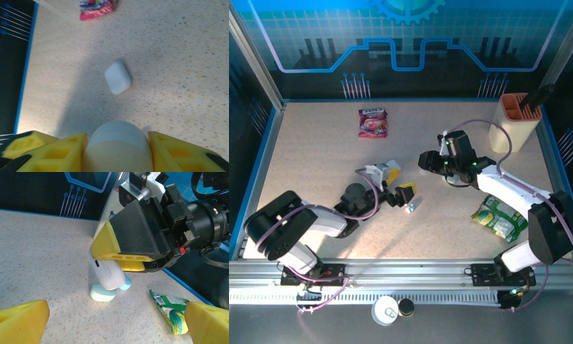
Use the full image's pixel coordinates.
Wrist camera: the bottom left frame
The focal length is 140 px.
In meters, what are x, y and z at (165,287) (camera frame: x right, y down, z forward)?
(0.184, 0.108, 0.498)

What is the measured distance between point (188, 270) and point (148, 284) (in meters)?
0.282

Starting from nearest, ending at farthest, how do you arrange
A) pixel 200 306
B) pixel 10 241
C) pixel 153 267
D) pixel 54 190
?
pixel 200 306 < pixel 153 267 < pixel 10 241 < pixel 54 190

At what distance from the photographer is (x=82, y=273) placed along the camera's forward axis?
35.5cm

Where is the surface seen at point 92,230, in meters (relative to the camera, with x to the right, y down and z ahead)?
(-0.098, -0.123, 0.633)

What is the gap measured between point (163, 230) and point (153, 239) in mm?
16

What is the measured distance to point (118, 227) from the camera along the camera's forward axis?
0.131m

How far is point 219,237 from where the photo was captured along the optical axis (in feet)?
0.505

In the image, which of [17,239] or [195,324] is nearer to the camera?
[195,324]

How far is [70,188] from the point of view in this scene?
58.7 cm

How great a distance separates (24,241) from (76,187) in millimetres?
372

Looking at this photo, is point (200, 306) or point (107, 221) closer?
point (200, 306)

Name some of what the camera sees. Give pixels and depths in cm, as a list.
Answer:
- green packet [170, 310]: 35.3 cm

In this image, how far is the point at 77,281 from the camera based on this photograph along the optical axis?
324 mm

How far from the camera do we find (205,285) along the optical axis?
60.0cm

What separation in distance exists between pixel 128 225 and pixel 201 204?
0.090 metres

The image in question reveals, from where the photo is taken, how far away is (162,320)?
34.6cm

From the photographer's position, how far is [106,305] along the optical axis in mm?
303
